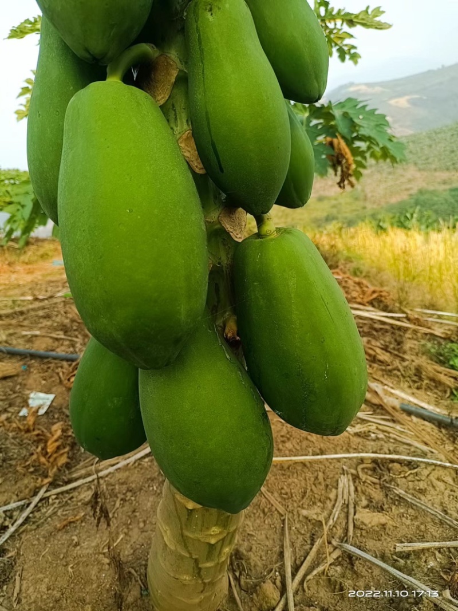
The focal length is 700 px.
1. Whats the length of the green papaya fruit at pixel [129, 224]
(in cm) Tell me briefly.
The maximum extent of the green papaya fruit at pixel [129, 224] is roughly 26.6cm.
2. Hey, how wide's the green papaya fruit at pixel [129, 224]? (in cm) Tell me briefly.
For the green papaya fruit at pixel [129, 224], the width is 13.1cm.
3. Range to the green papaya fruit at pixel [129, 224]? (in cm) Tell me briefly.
Measured from the camera, the green papaya fruit at pixel [129, 224] is 62.8cm away.
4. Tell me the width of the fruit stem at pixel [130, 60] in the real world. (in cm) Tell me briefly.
A gripper closing on the fruit stem at pixel [130, 60] needs an opening of about 1.7cm.
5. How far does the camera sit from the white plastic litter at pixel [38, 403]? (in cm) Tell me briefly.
The depth of the white plastic litter at pixel [38, 403] is 140.0cm.
